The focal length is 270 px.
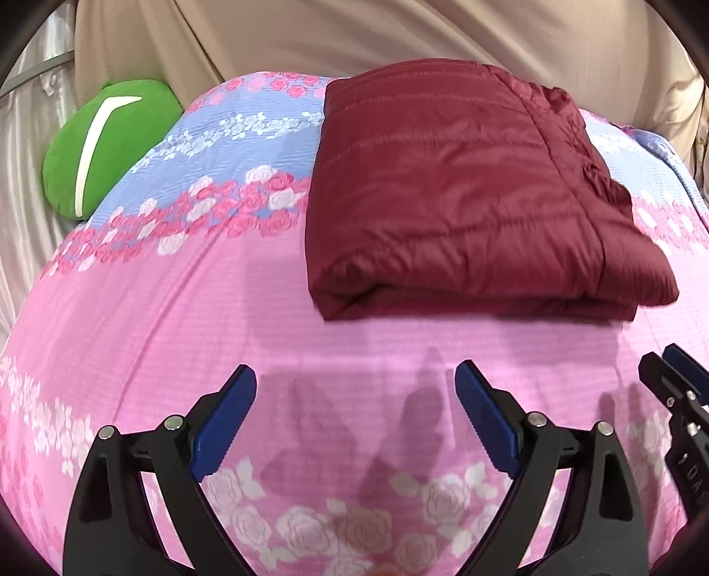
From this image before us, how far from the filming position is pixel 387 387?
128 mm

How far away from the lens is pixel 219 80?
0.373 m

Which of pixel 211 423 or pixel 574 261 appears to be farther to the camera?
pixel 574 261

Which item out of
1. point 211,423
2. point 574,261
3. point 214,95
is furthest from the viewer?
point 214,95

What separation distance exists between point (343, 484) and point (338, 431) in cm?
2.6

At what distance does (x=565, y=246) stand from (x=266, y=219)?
225 millimetres

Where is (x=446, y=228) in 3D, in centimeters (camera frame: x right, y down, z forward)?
(3.8, -2.8, 10.8)

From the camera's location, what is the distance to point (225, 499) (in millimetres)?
94

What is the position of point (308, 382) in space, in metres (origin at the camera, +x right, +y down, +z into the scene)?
(-0.024, 0.044, 0.133)

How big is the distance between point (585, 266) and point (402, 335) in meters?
0.104

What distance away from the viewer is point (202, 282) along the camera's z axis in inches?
7.27

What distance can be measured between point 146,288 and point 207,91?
0.482m

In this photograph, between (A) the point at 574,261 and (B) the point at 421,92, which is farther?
(B) the point at 421,92

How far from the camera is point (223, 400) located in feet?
0.268

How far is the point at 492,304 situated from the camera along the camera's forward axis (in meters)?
0.136

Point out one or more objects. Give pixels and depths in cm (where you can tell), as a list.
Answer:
- green cushion (107, 146)
- pink flowered bedspread (222, 310): 16.6 cm
- dark red quilted jacket (470, 195): 10.9 cm

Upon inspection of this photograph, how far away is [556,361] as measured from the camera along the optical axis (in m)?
0.123

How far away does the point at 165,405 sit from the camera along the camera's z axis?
0.123 metres
